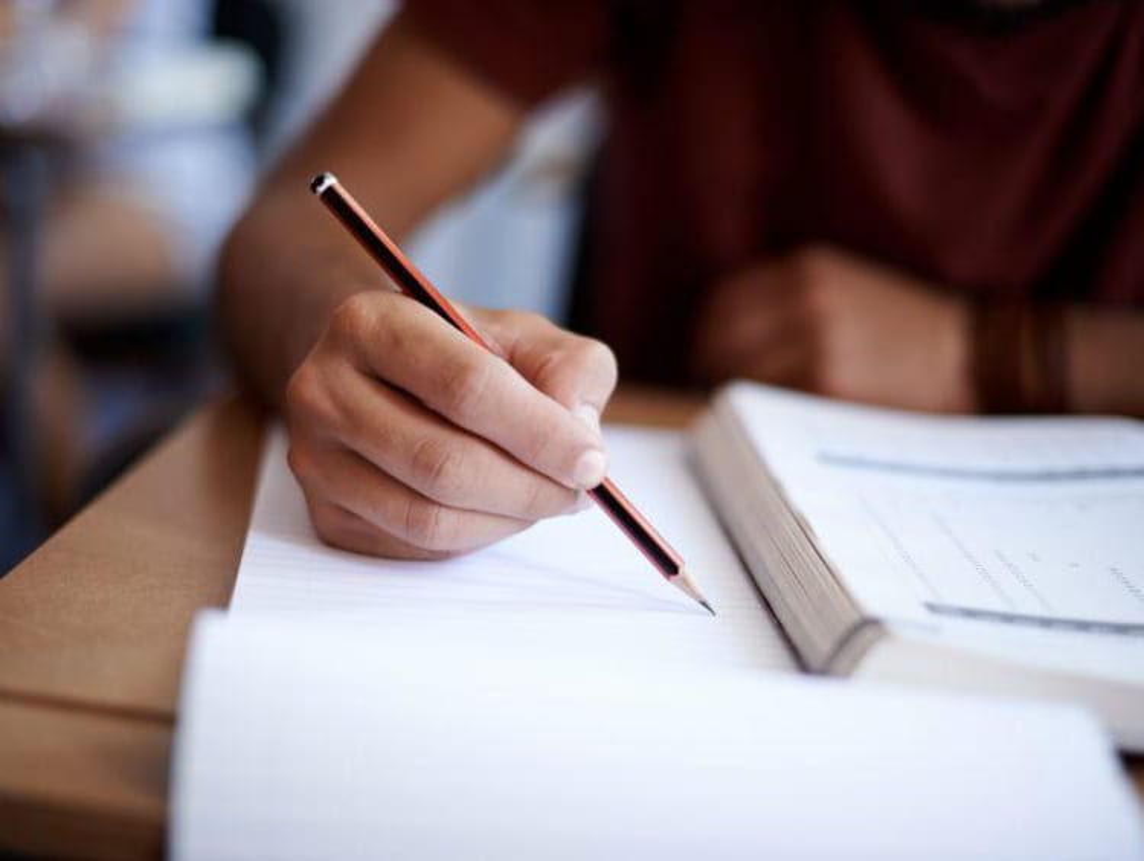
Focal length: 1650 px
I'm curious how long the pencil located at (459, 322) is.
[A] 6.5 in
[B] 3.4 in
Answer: A
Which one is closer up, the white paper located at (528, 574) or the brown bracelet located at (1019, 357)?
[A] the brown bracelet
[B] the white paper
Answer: B
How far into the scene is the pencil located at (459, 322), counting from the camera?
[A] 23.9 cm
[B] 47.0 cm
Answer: B
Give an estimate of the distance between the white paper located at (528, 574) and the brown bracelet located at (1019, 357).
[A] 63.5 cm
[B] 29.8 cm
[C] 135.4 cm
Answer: B
